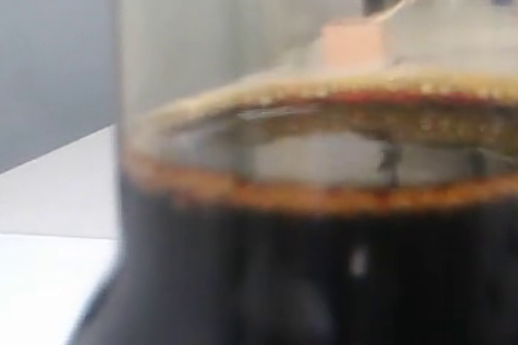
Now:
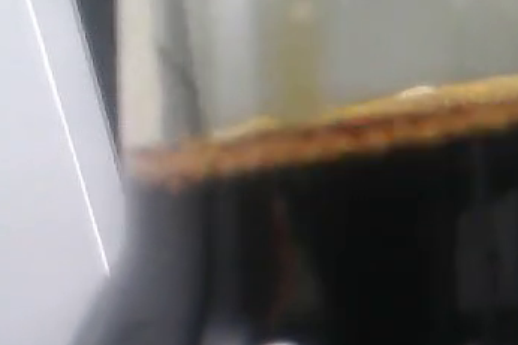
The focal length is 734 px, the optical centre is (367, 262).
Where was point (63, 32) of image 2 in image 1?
out of view
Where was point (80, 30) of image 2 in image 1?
out of view
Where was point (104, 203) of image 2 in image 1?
out of view
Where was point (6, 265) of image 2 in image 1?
out of view
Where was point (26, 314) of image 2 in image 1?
out of view
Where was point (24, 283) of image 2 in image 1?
out of view
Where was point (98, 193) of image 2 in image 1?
out of view
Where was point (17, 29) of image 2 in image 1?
out of view
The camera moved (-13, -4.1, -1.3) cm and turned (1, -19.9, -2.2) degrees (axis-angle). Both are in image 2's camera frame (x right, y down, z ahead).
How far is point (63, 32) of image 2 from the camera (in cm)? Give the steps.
In image 1: out of view, so can't triangulate
Depth by eye ~ 93.4 cm
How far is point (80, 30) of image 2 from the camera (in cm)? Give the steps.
In image 1: out of view, so can't triangulate
Depth by eye ~ 95.5 cm
